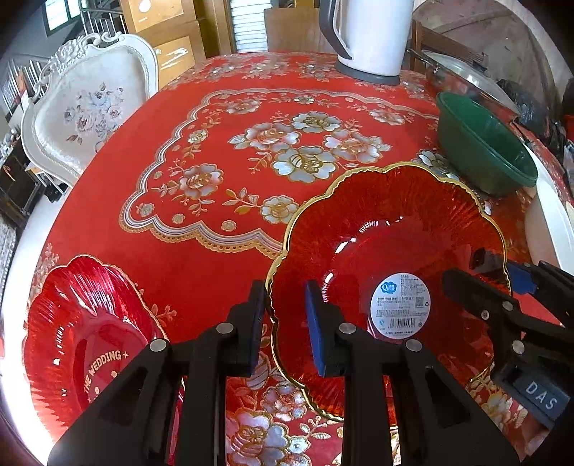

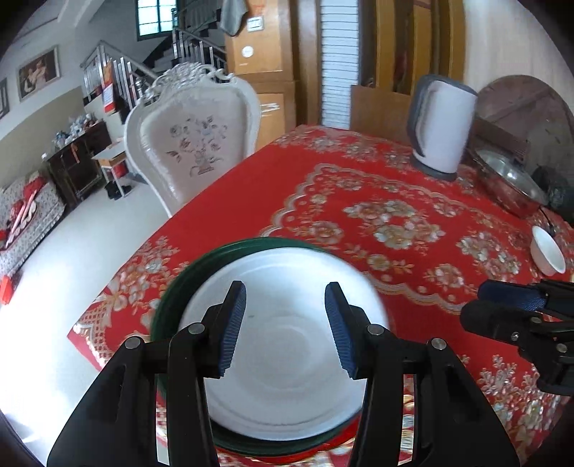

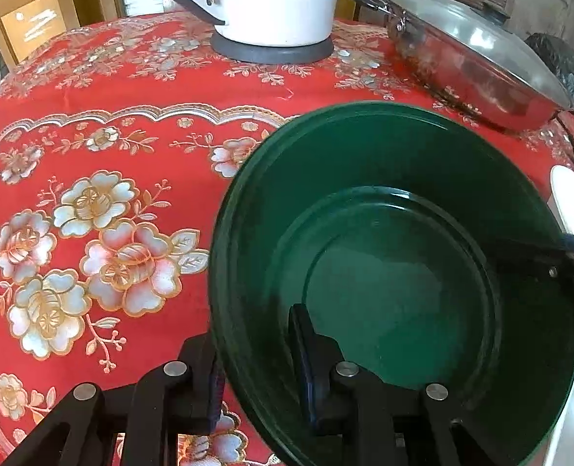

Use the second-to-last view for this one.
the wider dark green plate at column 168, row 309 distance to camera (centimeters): 14.8
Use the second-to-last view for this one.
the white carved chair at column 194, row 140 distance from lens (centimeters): 64.7
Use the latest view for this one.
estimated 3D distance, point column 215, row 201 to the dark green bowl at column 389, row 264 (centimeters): 10.4
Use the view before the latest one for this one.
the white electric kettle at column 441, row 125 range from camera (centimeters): 35.2
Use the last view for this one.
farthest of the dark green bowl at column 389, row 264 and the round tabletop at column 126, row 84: round tabletop
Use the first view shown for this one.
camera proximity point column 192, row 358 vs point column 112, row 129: point column 192, row 358
